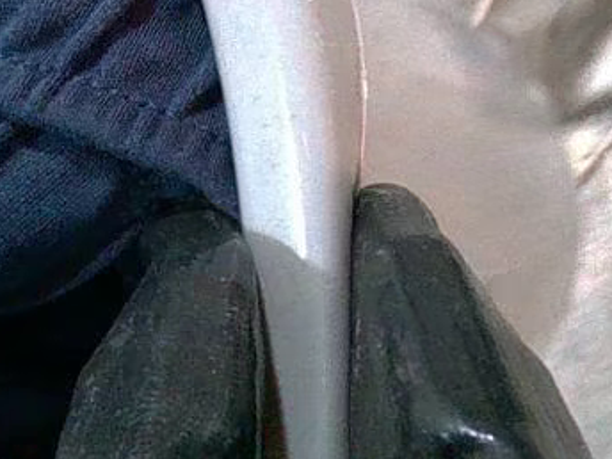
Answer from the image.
**Question:** Work out how far point (79, 173) is from the camera's viewpoint.
**Answer:** about 9.0 cm

**Question:** I want to know how far point (351, 450) is from the camera.
**Answer:** about 8.0 cm

**Question:** Estimate how far from the lens point (241, 271) is.
**Answer:** about 8.0 cm

**Question:** Check whether the distance from the camera to point (27, 125) is below 4.2 cm.
**Answer:** no

**Question:** camera to point (346, 372) distance pls
**Answer:** about 8.4 cm

**Question:** Estimate how far from the lens point (431, 237) is.
**Answer:** about 8.2 cm

